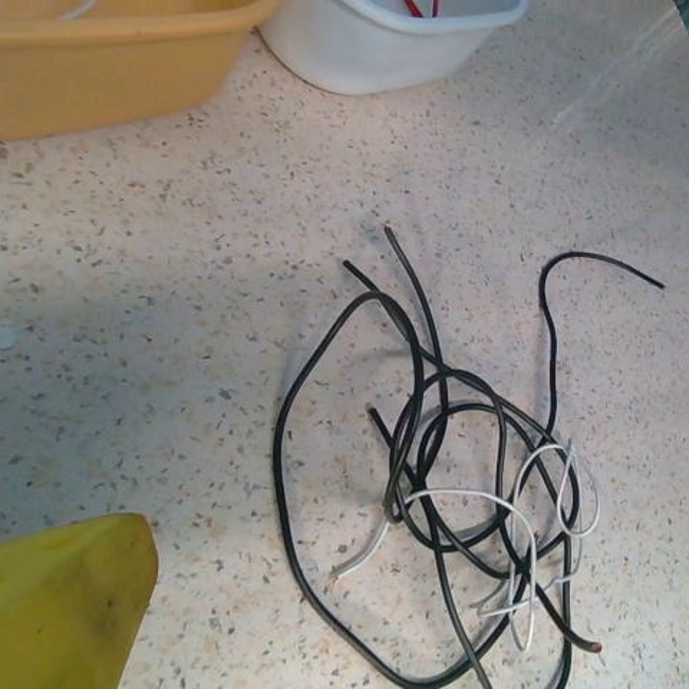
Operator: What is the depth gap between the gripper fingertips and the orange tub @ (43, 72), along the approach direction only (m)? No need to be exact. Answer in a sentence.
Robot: The forward offset of the orange tub @ (43, 72) from the gripper's fingertips along the gripper's pointing direction is 0.12 meters.
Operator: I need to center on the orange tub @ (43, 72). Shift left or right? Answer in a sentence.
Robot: To reach the orange tub @ (43, 72), the hand has to go left.
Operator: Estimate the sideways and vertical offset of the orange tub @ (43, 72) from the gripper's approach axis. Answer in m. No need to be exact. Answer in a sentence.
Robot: The in-plane displacement from the gripper axis to the orange tub @ (43, 72) amounts to 0.12 meters to the left and 0.07 meters up.
